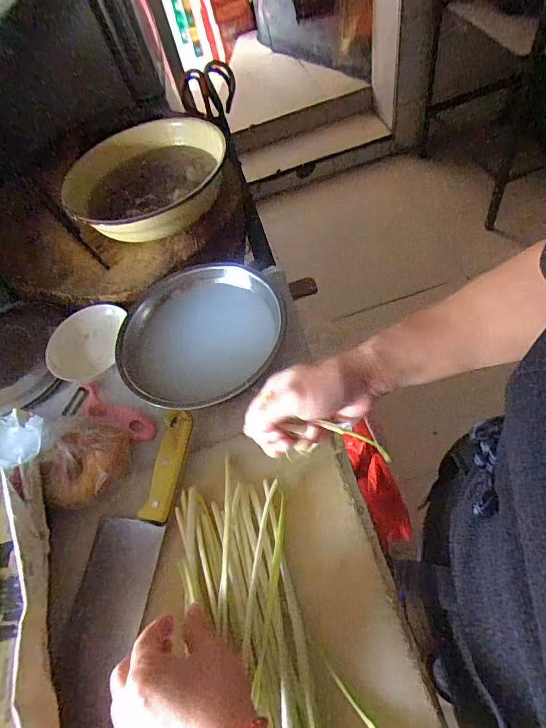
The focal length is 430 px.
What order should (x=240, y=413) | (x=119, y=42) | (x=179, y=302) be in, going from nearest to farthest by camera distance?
(x=240, y=413) → (x=179, y=302) → (x=119, y=42)

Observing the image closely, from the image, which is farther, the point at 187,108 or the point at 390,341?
the point at 187,108

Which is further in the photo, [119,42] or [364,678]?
[119,42]

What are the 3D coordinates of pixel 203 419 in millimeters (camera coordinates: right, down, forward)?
(-75, 59, 461)

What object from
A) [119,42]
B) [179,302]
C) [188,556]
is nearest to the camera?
[188,556]

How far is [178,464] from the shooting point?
428mm

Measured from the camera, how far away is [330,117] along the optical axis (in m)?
2.08

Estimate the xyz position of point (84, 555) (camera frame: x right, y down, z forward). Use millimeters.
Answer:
(-177, 180, 402)

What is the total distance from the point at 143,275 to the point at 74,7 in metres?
0.56

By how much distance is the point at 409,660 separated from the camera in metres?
0.33

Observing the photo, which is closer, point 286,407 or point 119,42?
point 286,407

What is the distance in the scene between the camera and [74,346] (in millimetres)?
555

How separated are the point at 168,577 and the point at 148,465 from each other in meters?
0.12

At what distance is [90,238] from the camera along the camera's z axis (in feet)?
2.04

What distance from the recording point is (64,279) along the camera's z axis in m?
0.60

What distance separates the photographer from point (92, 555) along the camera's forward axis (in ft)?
1.33

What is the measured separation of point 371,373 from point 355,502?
0.478 feet

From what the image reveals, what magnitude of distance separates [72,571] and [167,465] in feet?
0.41

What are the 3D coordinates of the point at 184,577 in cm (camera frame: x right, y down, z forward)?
(-7.4, 17.8, 35.7)

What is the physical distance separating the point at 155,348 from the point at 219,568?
241mm

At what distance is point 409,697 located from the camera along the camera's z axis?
1.027 ft

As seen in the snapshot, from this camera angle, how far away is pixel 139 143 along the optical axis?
675 millimetres

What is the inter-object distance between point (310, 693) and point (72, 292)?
1.738ft
